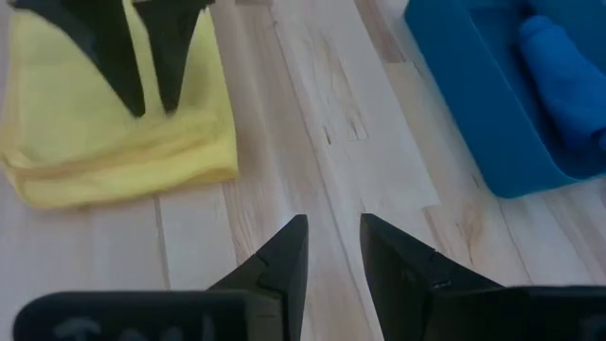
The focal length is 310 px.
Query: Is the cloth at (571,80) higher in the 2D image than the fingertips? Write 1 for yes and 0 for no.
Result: 1
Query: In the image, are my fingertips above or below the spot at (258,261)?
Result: above
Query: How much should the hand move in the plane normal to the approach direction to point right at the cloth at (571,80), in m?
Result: right: 0.251, up: 0.034
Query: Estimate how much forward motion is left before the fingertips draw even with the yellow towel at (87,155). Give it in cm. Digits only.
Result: 9.5
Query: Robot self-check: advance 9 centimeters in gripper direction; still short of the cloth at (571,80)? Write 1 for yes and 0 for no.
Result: 1
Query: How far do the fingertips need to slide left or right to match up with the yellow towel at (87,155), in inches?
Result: left: 6.0
